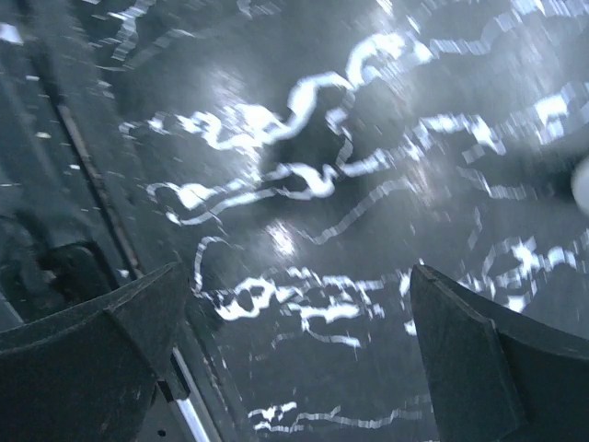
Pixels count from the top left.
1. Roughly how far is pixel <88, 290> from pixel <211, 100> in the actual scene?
About 15.0 centimetres.
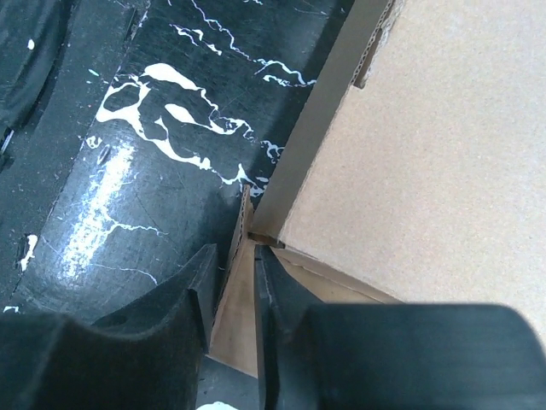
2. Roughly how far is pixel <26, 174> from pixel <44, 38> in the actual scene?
About 6.5 centimetres.
